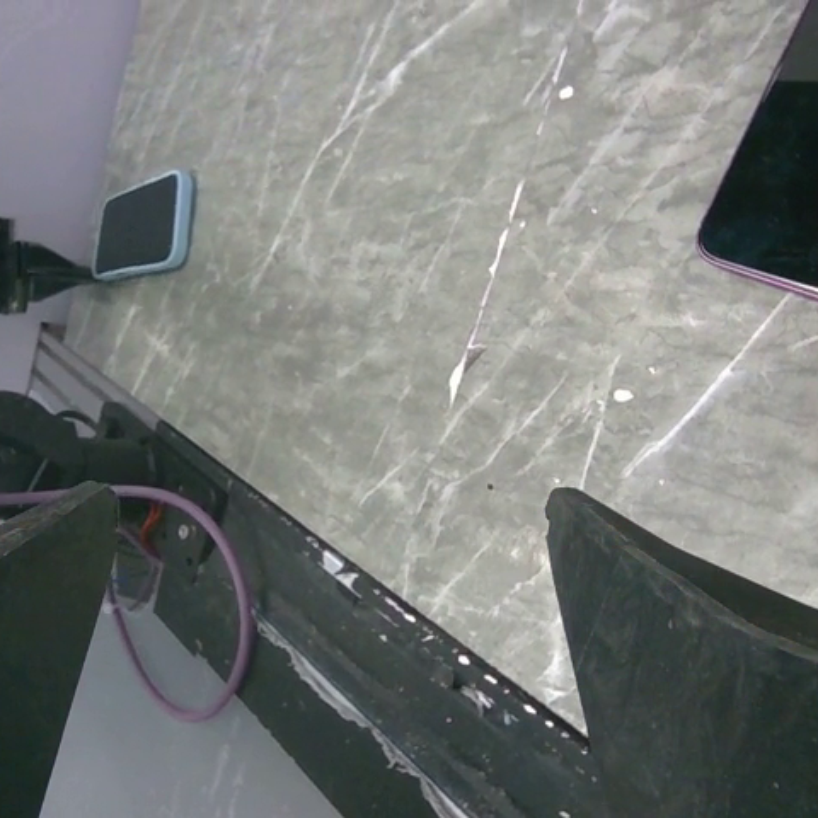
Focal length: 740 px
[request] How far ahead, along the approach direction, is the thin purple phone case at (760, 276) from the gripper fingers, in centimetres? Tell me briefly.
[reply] 12.3 centimeters more.
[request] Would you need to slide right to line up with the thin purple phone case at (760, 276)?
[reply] yes
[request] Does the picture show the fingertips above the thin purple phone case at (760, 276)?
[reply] No.
